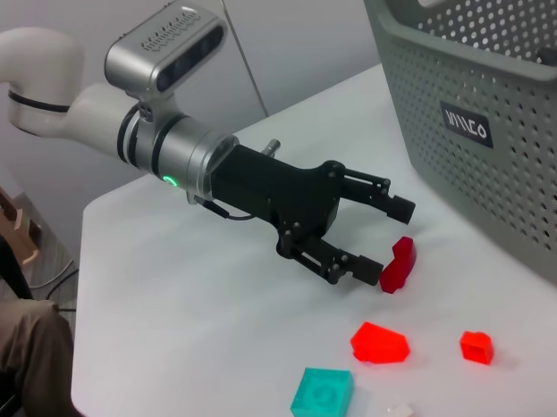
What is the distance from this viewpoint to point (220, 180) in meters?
0.42

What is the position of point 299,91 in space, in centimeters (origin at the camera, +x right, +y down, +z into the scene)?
(3.5, -19.0, 87.6)

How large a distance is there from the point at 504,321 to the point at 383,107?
1.279 feet

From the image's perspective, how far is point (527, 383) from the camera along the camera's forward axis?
312 millimetres

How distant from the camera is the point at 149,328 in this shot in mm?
485

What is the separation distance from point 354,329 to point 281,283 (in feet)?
0.31

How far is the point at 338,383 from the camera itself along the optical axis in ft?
1.14

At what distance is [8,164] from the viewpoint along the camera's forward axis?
33.59 inches

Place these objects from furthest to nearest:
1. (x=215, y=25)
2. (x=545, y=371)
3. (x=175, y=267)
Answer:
(x=175, y=267) > (x=215, y=25) > (x=545, y=371)

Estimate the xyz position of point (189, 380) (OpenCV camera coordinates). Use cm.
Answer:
(-6.8, 13.1, 41.2)

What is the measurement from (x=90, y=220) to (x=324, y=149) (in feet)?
1.07

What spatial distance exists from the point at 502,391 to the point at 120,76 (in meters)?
0.31

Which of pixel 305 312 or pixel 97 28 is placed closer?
pixel 305 312

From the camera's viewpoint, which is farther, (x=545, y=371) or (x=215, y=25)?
(x=215, y=25)

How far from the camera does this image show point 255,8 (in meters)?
0.80

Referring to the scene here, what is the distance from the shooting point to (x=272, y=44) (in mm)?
831

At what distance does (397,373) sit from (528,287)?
10.8 cm

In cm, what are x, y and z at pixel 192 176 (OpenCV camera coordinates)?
(-6.6, -2.5, 41.5)

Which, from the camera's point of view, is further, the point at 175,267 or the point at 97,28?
the point at 97,28

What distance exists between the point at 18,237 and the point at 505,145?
8.341 feet

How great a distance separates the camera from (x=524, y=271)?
0.38 m

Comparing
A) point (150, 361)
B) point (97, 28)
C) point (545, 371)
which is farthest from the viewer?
point (97, 28)

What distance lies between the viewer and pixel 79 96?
1.439 ft
